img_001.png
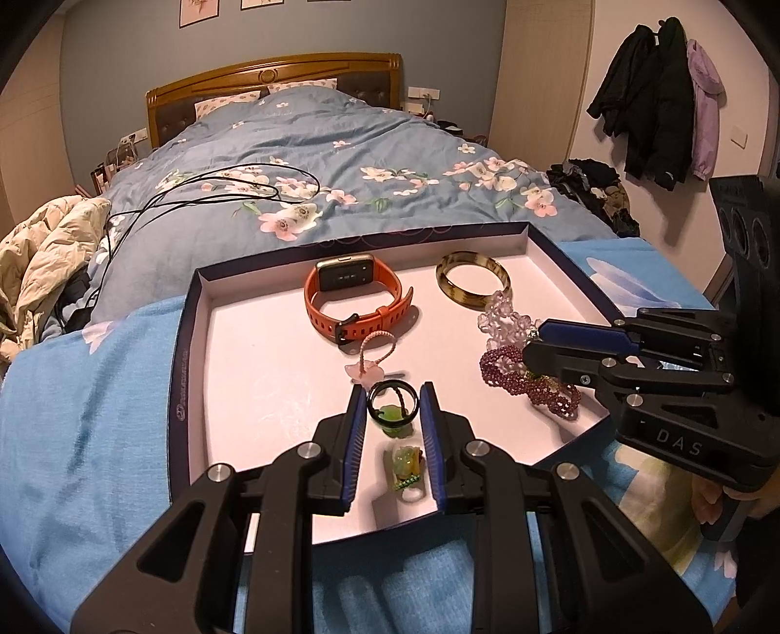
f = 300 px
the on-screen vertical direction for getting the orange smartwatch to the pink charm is down
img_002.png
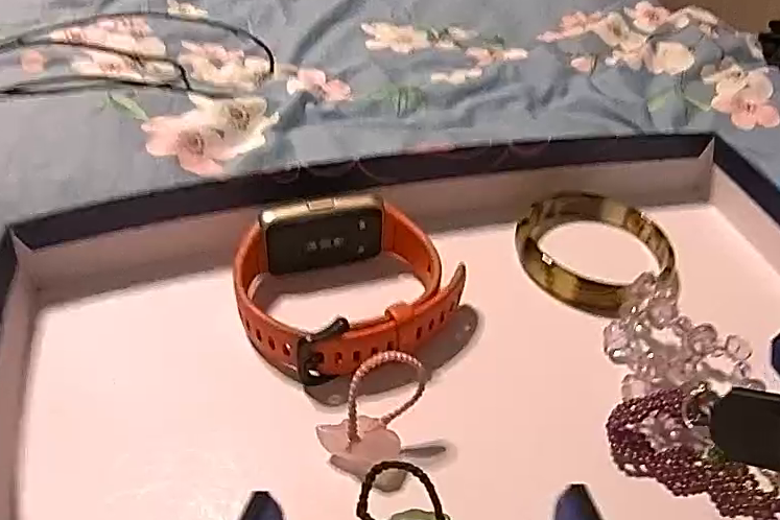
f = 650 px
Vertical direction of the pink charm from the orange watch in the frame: down
